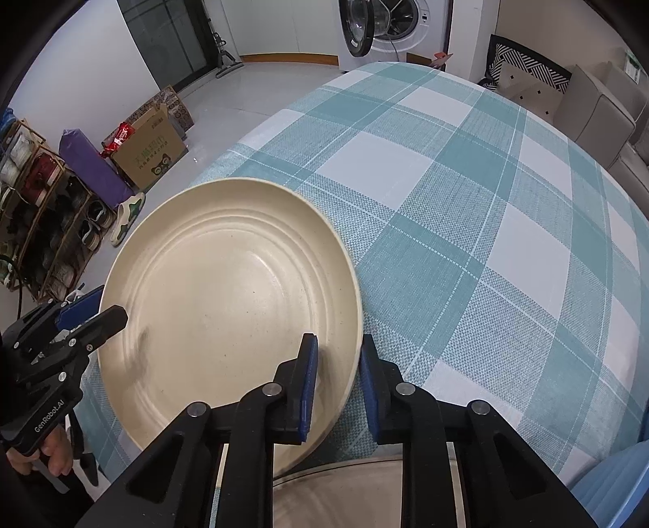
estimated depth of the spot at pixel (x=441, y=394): 0.124 meters.
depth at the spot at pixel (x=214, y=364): 0.136 meters.
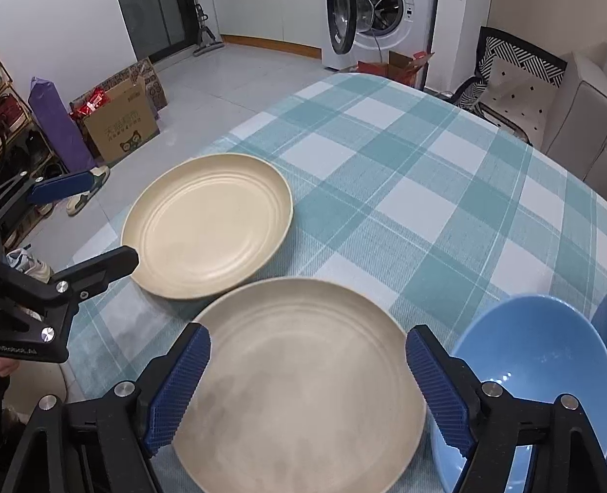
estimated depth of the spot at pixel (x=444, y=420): 0.073 meters.
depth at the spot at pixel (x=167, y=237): 0.317 meters.
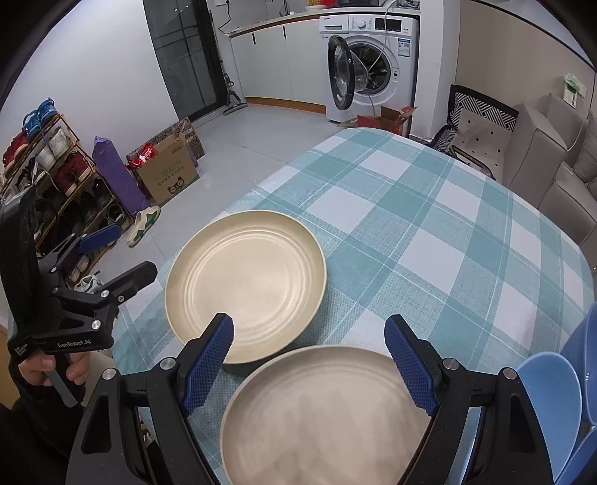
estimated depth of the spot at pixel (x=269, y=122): 1.593 meters.
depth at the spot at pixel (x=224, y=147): 1.441 meters.
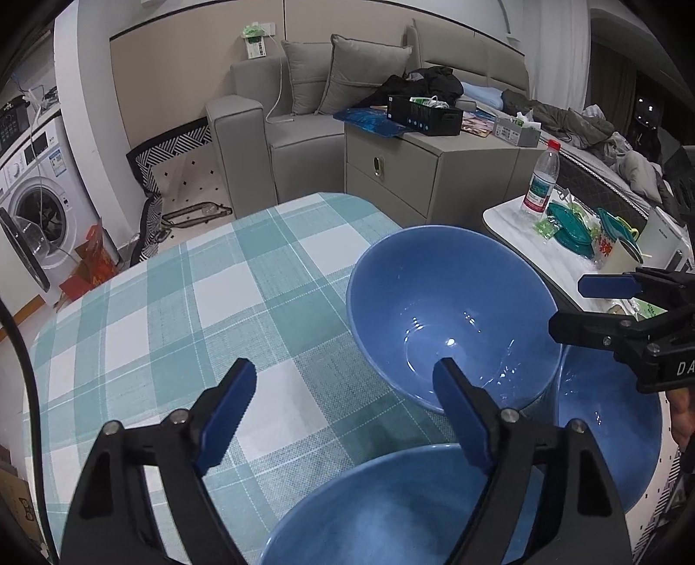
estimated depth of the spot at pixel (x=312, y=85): 1.072 meters.
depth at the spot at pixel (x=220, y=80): 1.042 meters.
